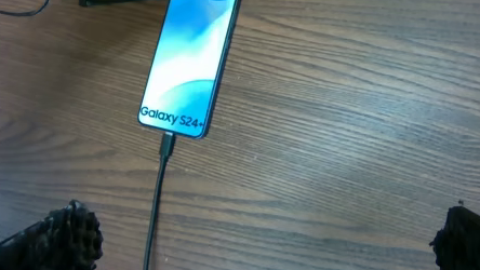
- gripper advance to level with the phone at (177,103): 231 millimeters.
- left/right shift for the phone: 95 millimeters left.
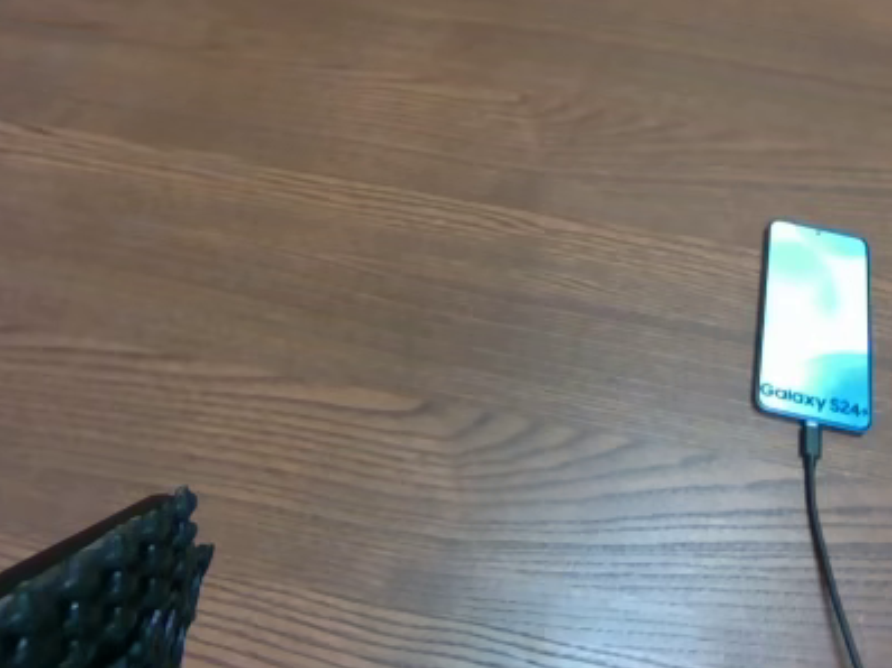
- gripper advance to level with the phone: 360 millimeters.
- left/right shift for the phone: 184 millimeters right.
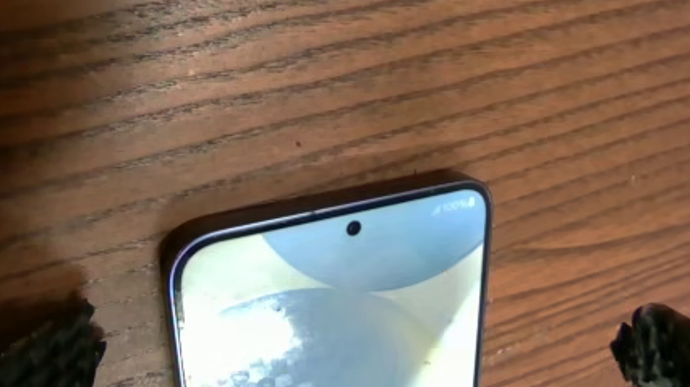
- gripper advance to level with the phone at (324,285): 18 millimeters.
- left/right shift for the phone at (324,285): 3 millimeters left.
